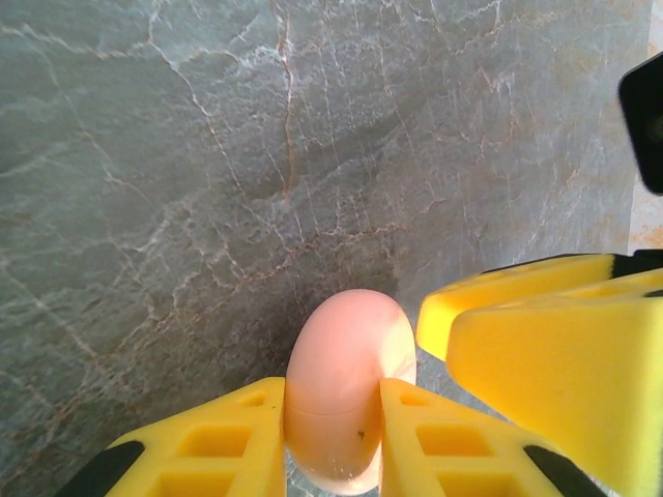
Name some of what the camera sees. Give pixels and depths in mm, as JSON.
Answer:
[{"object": "case", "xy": [350, 342], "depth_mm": 92}]

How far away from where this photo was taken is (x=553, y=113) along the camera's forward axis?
23.6 centimetres

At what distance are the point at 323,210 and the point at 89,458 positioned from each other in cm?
7.6

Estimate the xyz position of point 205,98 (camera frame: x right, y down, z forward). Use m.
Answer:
(-0.025, -0.032, 0.085)

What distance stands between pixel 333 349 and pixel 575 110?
10.38 inches

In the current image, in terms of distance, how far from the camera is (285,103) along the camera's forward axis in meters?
0.100

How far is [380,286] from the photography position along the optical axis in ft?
0.441

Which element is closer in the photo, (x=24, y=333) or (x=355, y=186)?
(x=24, y=333)

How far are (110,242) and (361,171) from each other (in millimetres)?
72

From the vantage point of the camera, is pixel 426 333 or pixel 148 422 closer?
pixel 148 422

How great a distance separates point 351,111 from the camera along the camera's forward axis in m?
0.116

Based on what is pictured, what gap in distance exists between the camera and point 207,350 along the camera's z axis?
0.300 ft

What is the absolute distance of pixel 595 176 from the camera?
0.317 metres

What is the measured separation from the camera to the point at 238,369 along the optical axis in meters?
0.098

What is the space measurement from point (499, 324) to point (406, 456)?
0.034m

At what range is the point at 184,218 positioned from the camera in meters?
0.085

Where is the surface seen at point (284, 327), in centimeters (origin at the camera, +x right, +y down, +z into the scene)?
(-1.1, 2.1, 10.7)

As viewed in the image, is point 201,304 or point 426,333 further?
point 426,333
